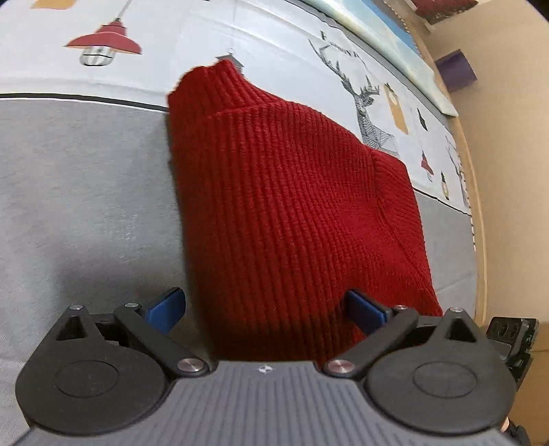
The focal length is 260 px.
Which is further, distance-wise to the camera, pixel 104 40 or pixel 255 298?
pixel 104 40

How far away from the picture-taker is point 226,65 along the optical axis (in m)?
0.158

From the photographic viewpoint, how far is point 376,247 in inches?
6.78

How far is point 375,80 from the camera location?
422 mm

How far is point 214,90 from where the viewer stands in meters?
0.152

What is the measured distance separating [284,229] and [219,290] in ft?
0.166

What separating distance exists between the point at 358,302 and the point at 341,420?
0.082 metres

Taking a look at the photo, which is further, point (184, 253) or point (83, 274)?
point (184, 253)

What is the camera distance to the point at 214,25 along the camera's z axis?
0.228 meters

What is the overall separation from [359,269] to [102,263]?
0.553 feet

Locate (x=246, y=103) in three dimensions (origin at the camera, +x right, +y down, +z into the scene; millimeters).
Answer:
(-14, -81, 151)

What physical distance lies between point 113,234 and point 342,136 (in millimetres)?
179

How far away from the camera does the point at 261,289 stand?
134mm

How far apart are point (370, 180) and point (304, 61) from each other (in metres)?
0.227

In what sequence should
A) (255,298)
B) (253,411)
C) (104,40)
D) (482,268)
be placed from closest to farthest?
(253,411) → (255,298) → (104,40) → (482,268)

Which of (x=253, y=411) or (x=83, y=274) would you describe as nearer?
(x=253, y=411)

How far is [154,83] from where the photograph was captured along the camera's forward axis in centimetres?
18.1

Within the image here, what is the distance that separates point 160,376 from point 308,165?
5.66 inches

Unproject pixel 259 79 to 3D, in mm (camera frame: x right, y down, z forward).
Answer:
(-9, -166, 250)

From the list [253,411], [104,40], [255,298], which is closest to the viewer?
[253,411]

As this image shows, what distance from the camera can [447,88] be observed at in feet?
3.285

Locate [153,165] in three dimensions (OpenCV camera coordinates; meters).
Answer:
(-0.086, -0.048, 0.174)

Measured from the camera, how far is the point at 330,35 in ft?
1.198
